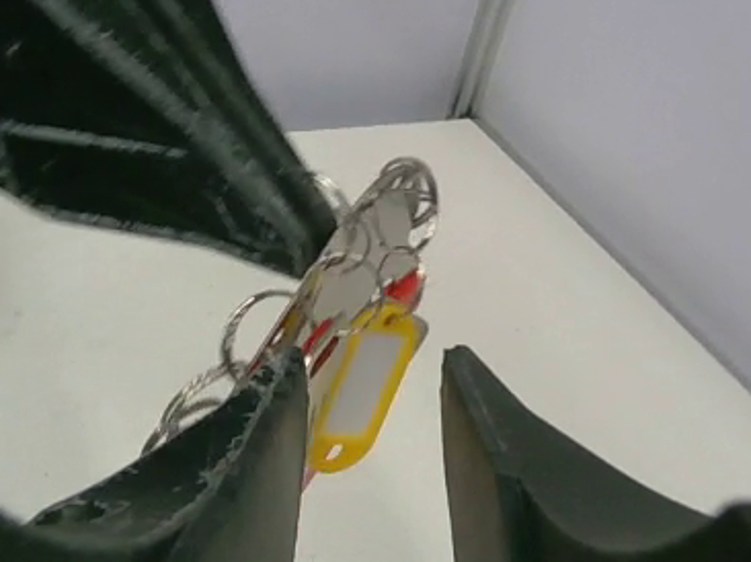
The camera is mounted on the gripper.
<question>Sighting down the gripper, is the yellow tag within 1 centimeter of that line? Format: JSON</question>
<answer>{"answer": false}</answer>
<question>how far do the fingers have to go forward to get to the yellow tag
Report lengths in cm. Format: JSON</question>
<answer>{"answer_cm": 2.5}</answer>
